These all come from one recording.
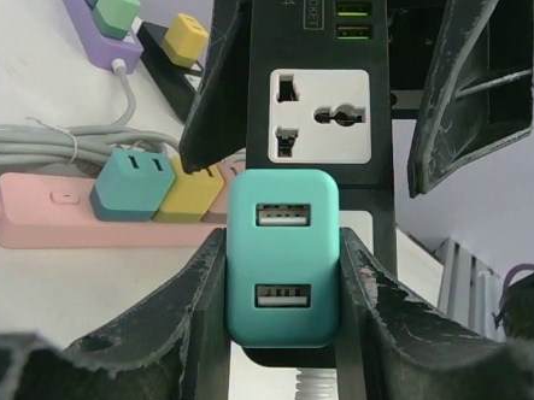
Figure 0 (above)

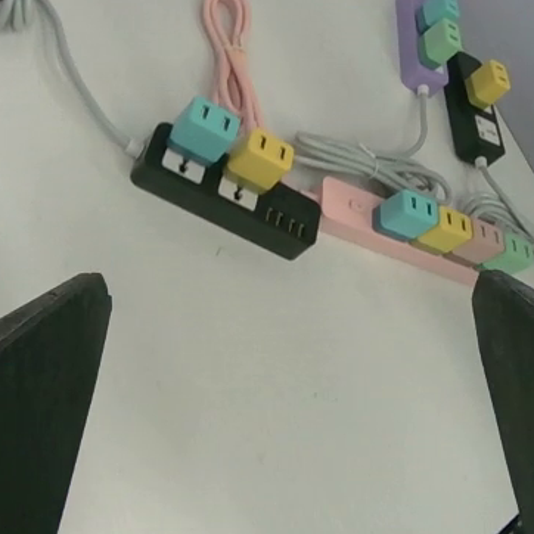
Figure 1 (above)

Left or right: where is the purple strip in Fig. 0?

left

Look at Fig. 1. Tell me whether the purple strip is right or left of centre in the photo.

right

